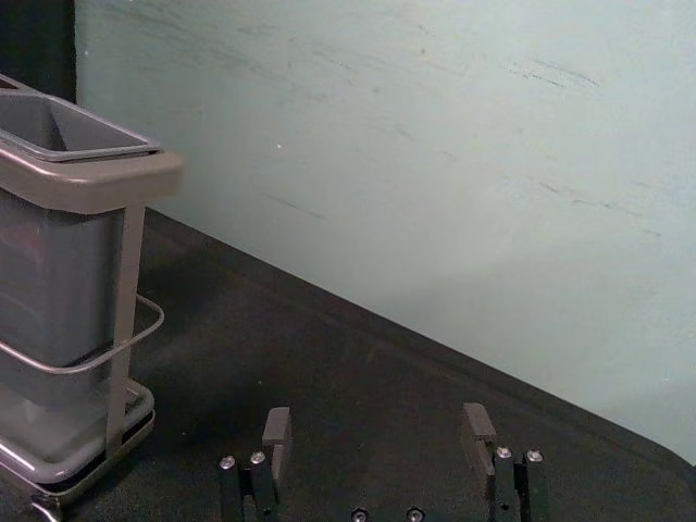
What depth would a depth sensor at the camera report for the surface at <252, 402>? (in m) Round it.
The surface at <252, 402> sits about 0.29 m away.
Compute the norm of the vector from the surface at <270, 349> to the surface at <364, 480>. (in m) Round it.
They're about 0.13 m apart.
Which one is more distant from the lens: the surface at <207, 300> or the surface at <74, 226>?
The surface at <207, 300> is farther.
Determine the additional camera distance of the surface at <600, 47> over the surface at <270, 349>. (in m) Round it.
by 0.20 m
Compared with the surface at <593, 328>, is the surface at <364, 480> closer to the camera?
Yes
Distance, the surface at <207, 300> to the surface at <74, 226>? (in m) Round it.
I get 0.23 m.
